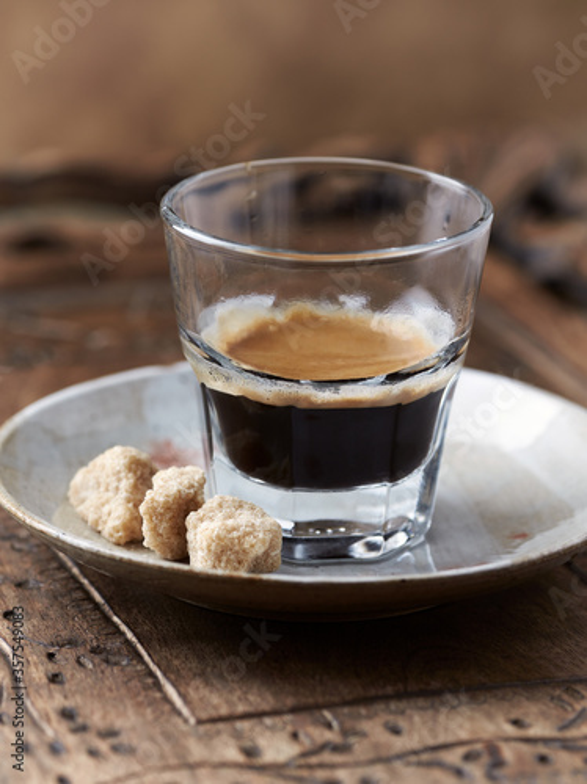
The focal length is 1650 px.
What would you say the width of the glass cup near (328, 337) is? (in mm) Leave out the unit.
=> 61
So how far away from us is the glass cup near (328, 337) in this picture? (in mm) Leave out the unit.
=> 366
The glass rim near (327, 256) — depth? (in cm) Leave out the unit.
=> 32.3
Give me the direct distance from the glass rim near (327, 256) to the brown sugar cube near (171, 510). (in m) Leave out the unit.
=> 0.063
